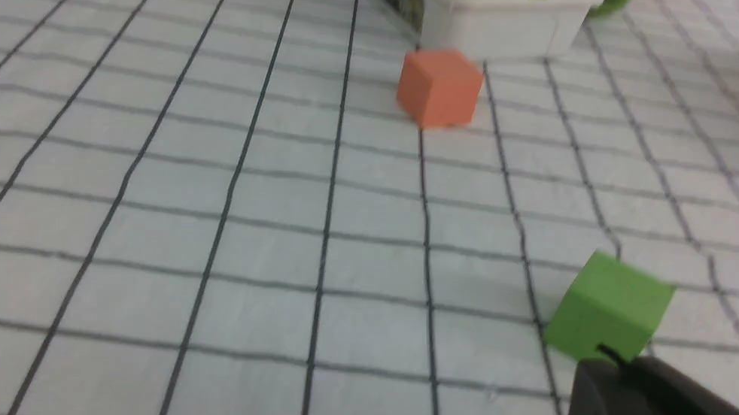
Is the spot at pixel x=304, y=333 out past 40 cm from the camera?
No.
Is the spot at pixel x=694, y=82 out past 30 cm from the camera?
Yes.
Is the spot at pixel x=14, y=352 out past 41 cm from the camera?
No.
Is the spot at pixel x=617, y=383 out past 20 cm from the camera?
No.
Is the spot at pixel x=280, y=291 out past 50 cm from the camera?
No.
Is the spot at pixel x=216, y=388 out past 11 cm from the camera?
Yes.
